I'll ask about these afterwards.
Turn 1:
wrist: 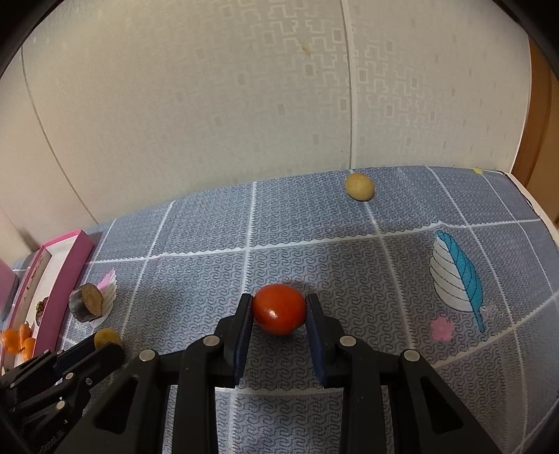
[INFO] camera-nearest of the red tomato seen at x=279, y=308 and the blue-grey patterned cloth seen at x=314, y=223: red tomato
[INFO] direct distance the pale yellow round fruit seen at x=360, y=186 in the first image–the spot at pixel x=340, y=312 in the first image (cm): 11.5
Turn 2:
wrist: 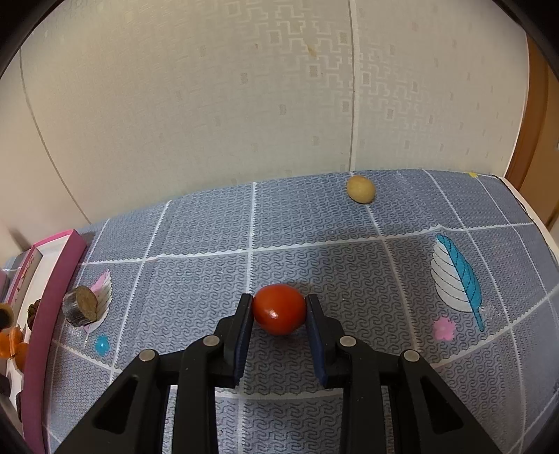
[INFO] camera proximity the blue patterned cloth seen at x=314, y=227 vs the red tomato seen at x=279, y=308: red tomato
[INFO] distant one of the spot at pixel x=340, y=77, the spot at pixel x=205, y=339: spot at pixel x=340, y=77
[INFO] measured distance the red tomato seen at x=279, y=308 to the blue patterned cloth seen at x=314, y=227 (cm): 9.9
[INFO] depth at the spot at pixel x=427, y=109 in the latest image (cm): 17.4
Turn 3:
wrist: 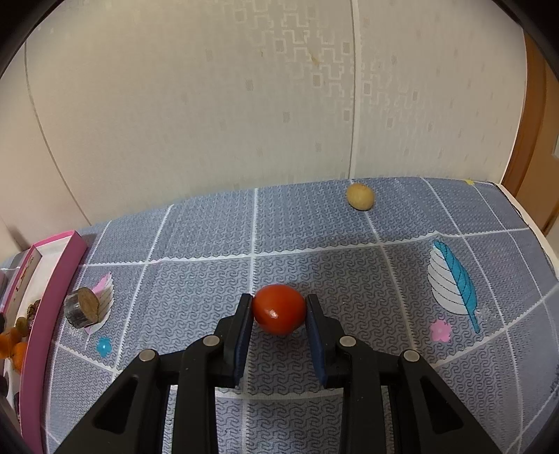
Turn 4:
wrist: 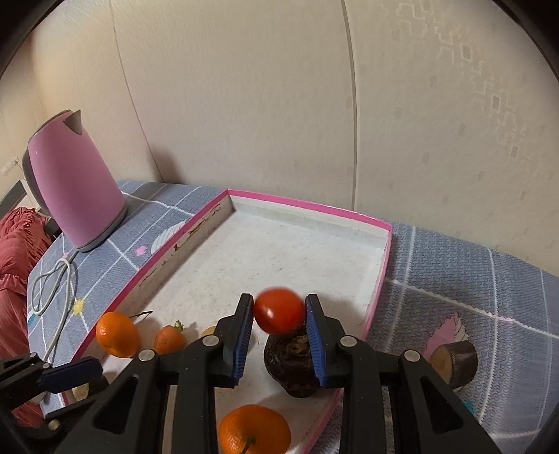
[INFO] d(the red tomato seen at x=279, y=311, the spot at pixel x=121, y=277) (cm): 21.9
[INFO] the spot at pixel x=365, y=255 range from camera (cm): 17.8
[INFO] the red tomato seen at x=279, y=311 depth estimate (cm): 10.7
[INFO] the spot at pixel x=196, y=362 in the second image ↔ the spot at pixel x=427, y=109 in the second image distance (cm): 31.3
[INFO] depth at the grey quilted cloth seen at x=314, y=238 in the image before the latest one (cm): 18.8
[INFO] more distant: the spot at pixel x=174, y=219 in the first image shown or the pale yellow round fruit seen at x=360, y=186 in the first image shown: spot at pixel x=174, y=219 in the first image shown
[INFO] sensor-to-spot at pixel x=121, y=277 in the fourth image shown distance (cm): 21.0
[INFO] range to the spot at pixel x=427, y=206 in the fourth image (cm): 18.3
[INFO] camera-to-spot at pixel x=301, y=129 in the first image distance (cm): 20.5
